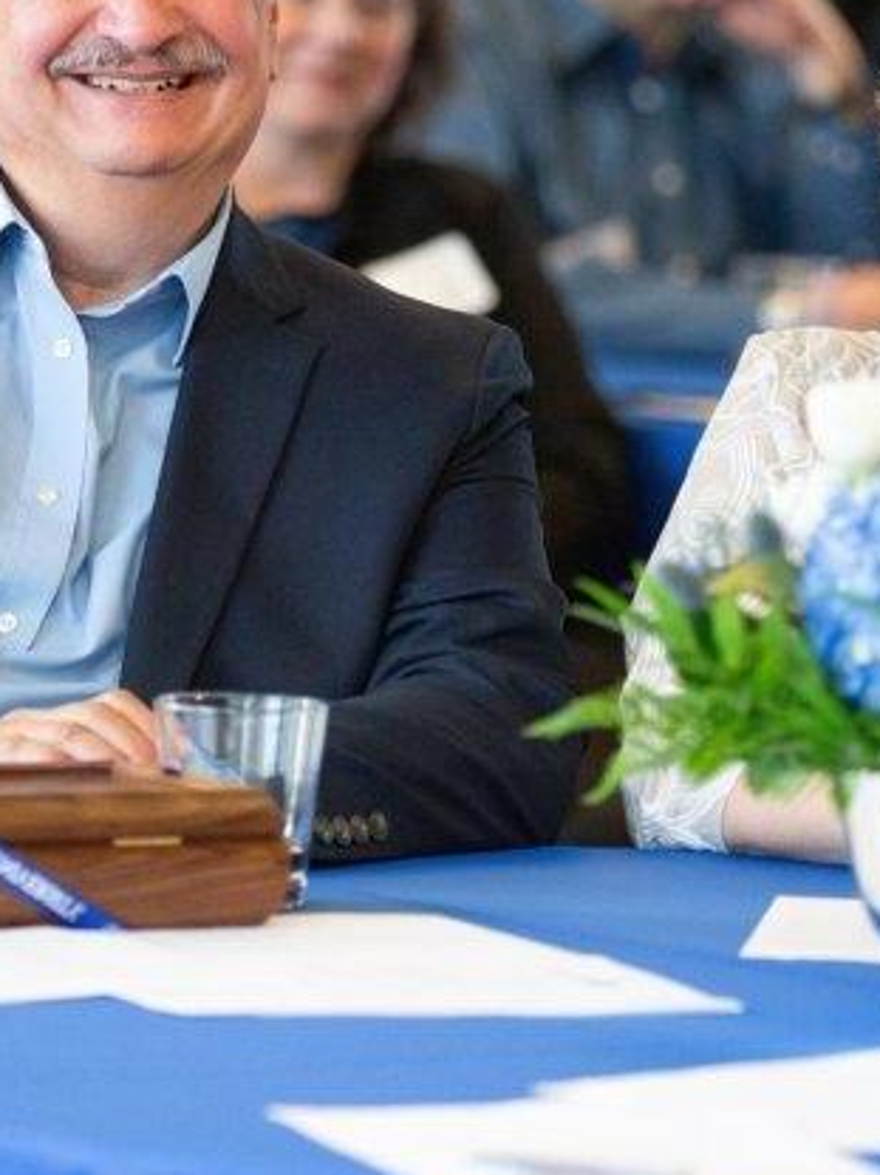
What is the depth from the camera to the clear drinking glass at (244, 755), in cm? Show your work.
Opposite edges: (292, 695), (292, 905)
True span parallel to the image plane ~ 14.2 cm
Span in pixels = 905 - 695 = 210 px
Focal length ~ 7050 px
Distance from the camera = focal length * true span / span in pixels = 7050 * 14.2 / 210 = 476.7 cm
